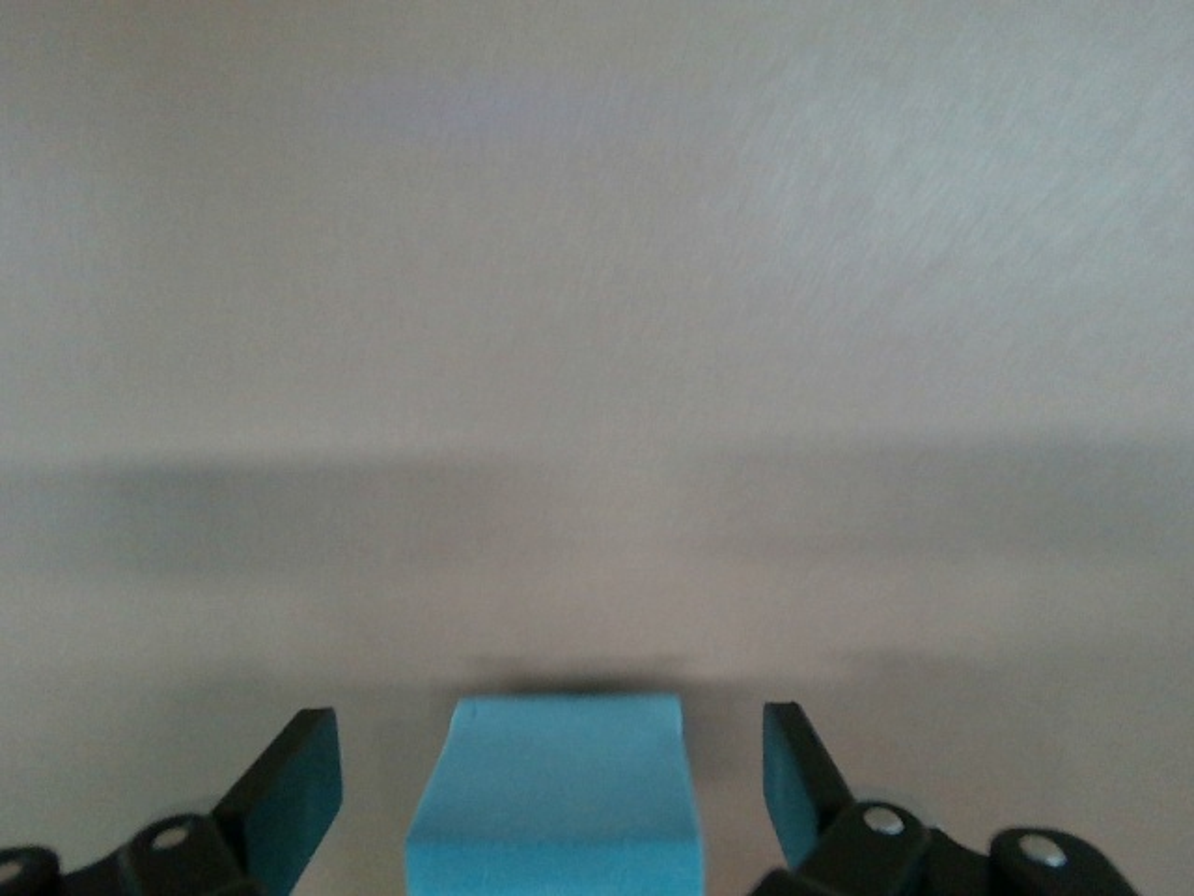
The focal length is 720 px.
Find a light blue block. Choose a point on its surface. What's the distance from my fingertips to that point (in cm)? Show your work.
Where the fingertips would meet: at (553, 714), depth: about 16.4 cm
Light blue block: at (555, 794), depth: about 15.4 cm
Ahead = object depth - fingertip depth = 15.4 - 16.4 = -1.0 cm
Right of the fingertips: about 0.1 cm
Down from the fingertips: about 1.4 cm
Total distance = sqrt(ahead^2 + right^2 + down^2) = sqrt((-1.0)^2 + 0.1^2 + 1.4^2) = 1.7 cm
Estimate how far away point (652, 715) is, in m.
0.19
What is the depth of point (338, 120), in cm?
18.0
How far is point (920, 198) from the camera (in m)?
0.18
